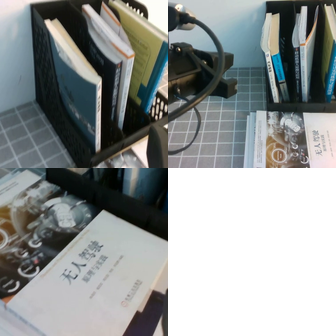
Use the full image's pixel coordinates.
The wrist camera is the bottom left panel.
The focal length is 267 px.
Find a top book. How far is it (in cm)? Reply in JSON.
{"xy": [69, 256], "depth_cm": 31.0}
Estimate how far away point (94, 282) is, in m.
0.290
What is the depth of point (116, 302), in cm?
27.7
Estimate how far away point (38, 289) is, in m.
0.273
